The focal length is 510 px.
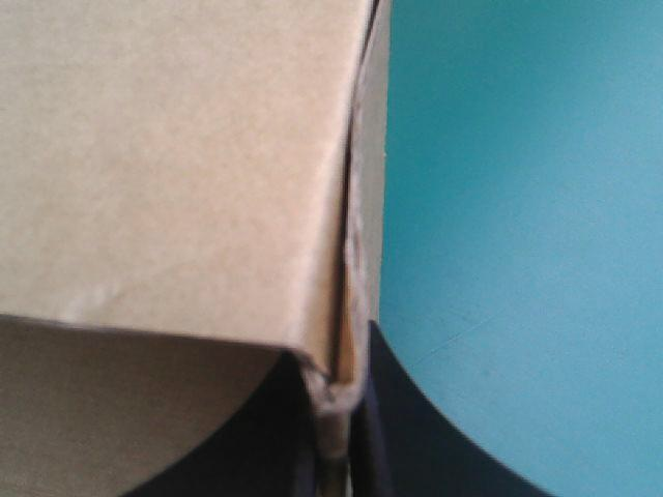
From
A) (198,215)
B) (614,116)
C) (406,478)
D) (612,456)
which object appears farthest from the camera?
(614,116)

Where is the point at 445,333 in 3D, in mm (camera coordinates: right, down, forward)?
(56, 53, 248)

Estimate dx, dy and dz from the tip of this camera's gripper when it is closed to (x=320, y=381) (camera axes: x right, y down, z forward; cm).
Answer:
(-0.3, -0.8, -4.4)

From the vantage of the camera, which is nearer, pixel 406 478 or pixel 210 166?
pixel 406 478

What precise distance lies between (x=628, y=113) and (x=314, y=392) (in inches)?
11.53

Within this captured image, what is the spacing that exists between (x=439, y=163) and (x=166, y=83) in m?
0.222

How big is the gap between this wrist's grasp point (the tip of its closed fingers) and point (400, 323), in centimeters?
13.8

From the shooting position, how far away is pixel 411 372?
9.53 inches

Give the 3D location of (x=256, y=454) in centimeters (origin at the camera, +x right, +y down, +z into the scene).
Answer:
(-1.0, 3.0, 6.8)

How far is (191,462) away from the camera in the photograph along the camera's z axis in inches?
2.60

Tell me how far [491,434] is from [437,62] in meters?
0.229

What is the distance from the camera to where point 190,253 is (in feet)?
0.273

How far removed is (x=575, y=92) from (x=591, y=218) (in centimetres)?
8.8

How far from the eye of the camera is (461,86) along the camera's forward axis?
0.326 m

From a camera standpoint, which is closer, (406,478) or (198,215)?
(406,478)

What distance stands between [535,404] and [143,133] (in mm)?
205

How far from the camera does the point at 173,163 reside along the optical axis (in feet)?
0.302

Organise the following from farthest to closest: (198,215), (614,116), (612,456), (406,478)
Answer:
(614,116), (612,456), (198,215), (406,478)

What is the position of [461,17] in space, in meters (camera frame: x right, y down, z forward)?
(0.091, -0.144, 0.357)

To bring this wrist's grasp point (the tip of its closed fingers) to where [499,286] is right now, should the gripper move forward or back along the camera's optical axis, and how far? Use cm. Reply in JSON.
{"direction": "forward", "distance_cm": 13.4}

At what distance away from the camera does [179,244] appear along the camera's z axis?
0.276ft

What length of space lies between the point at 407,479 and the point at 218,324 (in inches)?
1.33

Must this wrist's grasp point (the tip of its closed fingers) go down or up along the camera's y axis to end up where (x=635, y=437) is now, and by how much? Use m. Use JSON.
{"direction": "down", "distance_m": 0.057}

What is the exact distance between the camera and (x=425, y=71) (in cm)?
33.7

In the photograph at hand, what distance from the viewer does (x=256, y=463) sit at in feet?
0.215

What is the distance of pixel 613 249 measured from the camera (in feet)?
0.845

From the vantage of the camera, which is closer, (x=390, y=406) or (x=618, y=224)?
(x=390, y=406)
